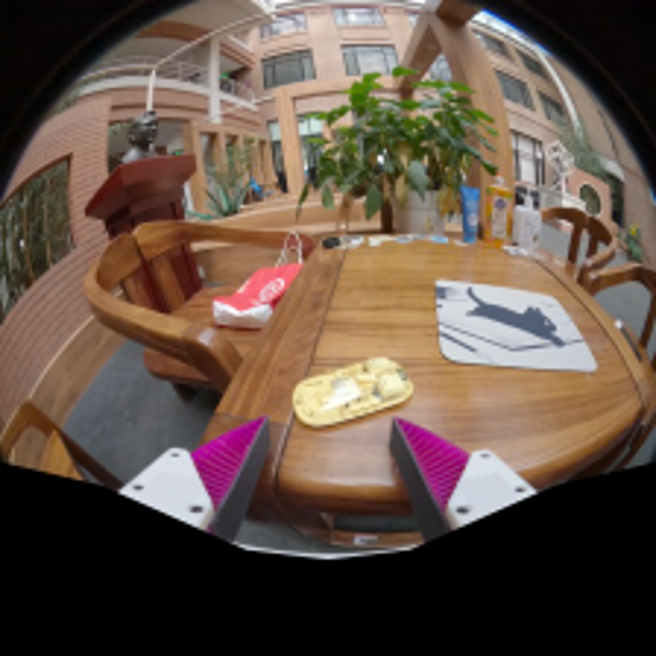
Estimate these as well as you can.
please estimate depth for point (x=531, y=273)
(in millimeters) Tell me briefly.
About 419 mm.
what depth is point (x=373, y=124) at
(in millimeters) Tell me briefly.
It's roughly 796 mm from the lens.
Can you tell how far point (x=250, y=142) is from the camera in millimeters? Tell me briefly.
5801 mm from the camera.
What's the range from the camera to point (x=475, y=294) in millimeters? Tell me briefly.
Depth: 362 mm.
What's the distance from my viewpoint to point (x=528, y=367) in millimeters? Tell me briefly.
That's 221 mm.
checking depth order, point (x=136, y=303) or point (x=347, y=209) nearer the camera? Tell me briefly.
Point (x=136, y=303) is closest.
